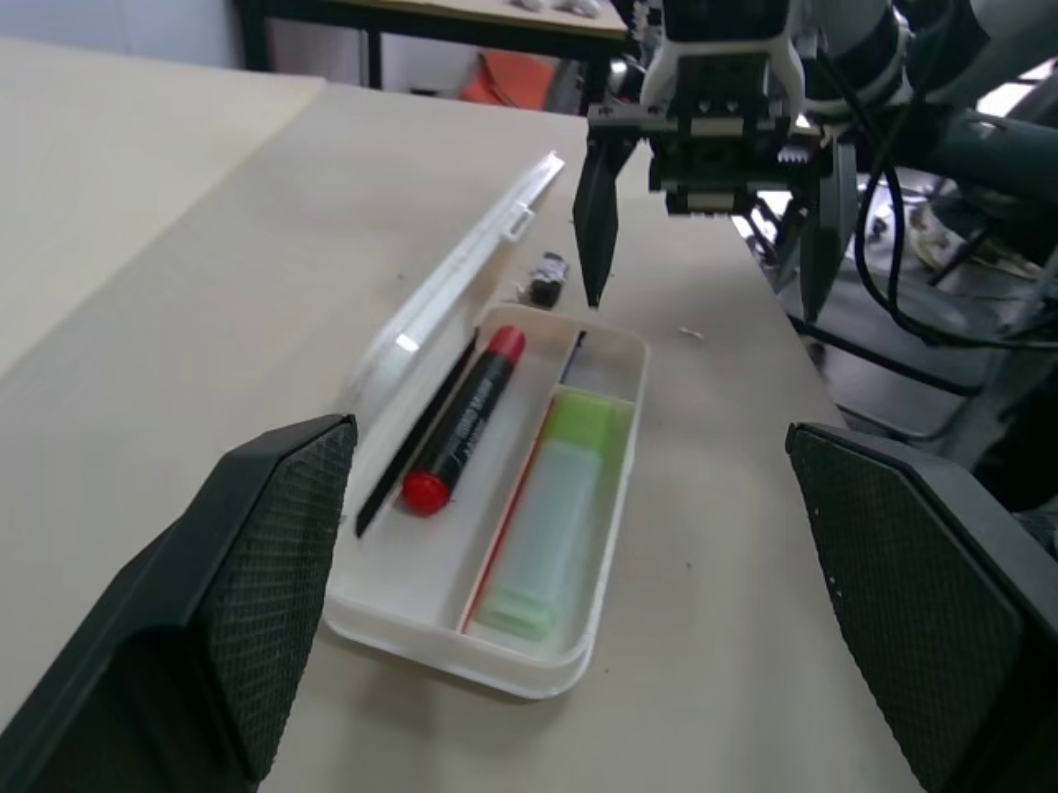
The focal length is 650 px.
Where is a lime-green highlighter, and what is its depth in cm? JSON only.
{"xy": [531, 585], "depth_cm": 21.2}
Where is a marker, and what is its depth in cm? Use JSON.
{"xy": [432, 479], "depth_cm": 23.3}
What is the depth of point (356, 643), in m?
0.194
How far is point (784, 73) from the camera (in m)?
0.242
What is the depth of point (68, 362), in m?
0.289
